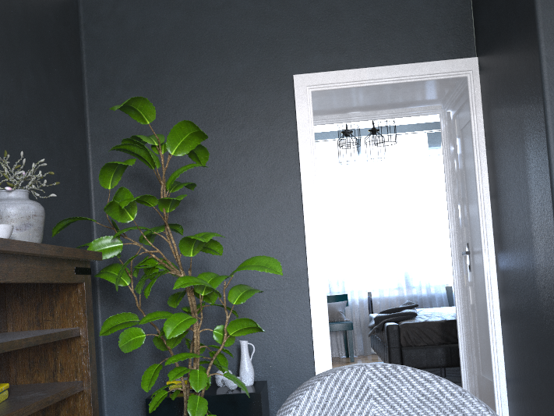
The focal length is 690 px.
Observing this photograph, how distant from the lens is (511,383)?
4022mm

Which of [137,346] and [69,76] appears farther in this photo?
[69,76]

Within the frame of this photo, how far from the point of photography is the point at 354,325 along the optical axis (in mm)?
8688

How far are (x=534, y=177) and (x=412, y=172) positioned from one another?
18.1 feet

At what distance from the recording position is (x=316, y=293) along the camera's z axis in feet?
14.0

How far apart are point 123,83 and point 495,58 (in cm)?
228

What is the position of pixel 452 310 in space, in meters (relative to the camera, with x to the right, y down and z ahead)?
(1.65, 0.96, 6.52)

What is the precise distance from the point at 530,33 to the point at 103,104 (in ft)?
8.52

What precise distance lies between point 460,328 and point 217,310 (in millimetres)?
1934

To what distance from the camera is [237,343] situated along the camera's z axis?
4.30 metres

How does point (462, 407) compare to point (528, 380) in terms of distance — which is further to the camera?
point (528, 380)

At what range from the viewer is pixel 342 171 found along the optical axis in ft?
29.3

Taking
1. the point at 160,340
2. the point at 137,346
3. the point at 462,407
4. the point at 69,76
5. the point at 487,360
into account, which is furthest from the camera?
the point at 487,360

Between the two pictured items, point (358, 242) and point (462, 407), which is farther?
point (358, 242)

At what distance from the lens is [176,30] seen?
4.54 m

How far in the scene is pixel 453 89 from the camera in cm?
485

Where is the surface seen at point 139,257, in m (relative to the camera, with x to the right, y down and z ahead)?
(-0.88, 0.32, 4.39)

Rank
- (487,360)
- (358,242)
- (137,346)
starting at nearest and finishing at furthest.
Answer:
1. (137,346)
2. (487,360)
3. (358,242)

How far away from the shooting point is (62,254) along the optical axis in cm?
258

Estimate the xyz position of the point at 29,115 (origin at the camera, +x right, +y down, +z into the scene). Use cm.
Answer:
(-128, -48, 359)

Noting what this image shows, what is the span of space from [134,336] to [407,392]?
7.44 feet

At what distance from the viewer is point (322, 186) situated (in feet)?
29.2

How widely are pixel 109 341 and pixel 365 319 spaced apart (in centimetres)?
494
